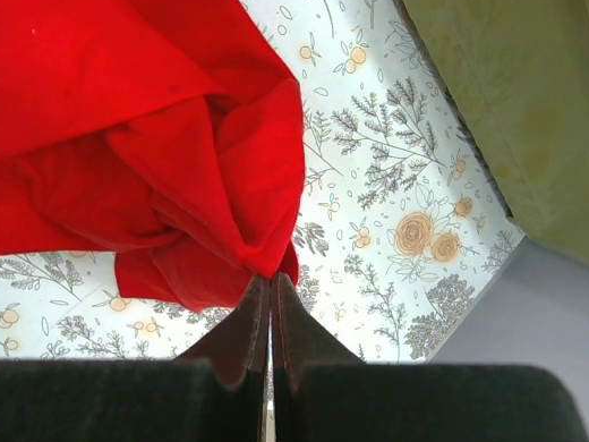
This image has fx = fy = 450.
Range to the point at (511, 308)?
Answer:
approximately 45.7cm
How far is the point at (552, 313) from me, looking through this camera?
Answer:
approximately 43.0cm
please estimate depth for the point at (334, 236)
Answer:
approximately 35.8cm
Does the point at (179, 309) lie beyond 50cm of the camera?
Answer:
no
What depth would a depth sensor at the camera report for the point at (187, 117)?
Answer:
approximately 22.6cm
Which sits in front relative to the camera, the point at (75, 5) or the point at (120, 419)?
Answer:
the point at (120, 419)
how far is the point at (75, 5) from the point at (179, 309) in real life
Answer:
approximately 20.3cm
